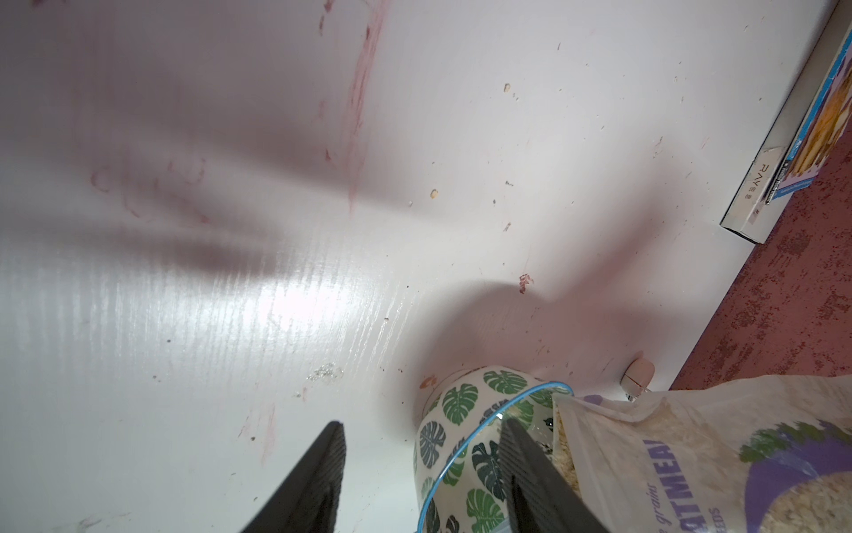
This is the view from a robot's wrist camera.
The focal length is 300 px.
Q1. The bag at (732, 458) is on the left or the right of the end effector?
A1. I'm going with right.

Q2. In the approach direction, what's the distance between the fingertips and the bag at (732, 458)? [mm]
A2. 33mm or so.

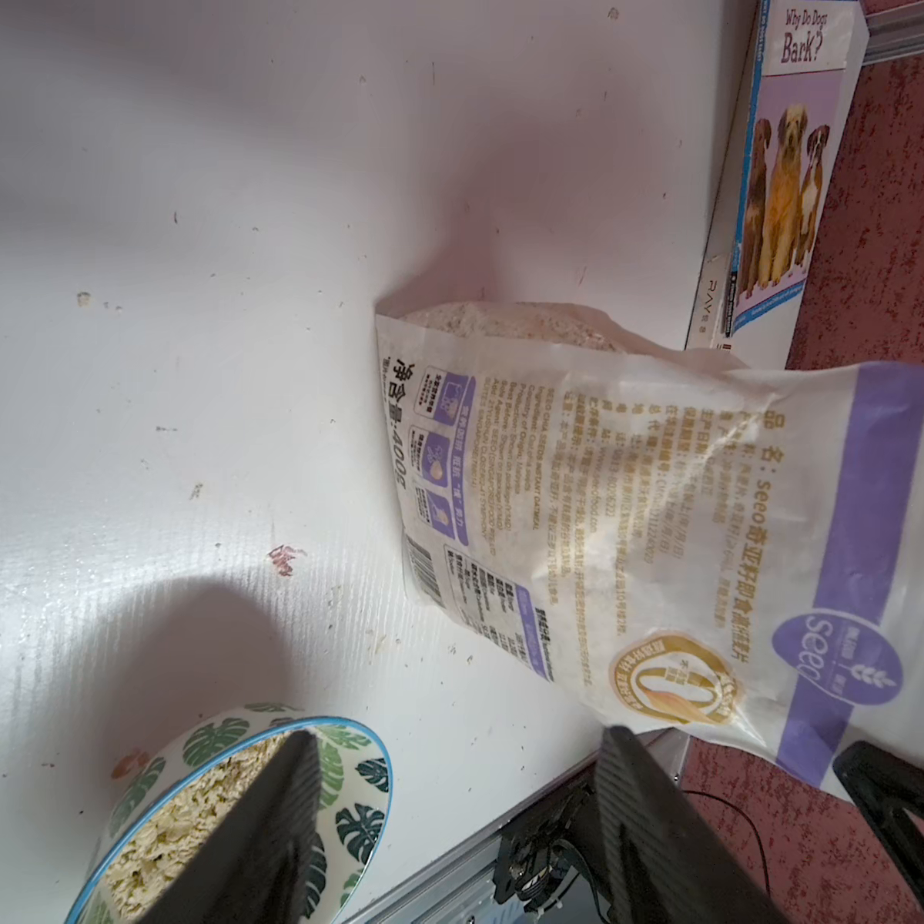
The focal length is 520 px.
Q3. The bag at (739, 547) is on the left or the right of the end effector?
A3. I'm going with right.

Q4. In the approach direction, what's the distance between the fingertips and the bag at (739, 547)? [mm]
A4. 58mm or so.

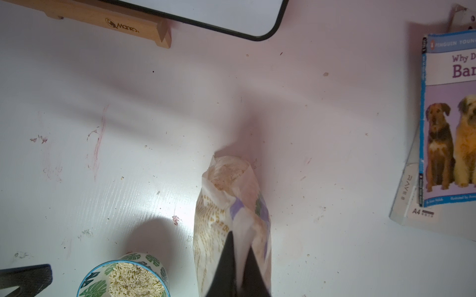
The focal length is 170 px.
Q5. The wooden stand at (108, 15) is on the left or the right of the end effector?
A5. I'm going with left.

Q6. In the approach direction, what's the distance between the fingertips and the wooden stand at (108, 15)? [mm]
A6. 163mm or so.

